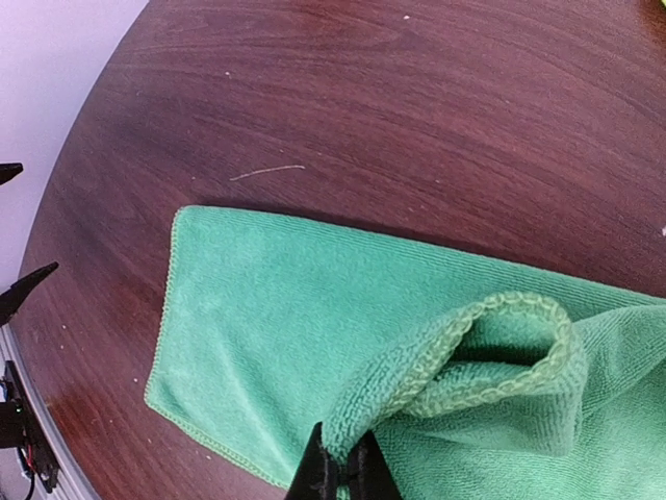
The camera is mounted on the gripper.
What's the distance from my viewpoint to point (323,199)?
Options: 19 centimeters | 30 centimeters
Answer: 19 centimeters
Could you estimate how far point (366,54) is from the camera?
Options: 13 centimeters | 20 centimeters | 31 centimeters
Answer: 20 centimeters
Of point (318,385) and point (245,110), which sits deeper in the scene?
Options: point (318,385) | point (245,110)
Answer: point (245,110)
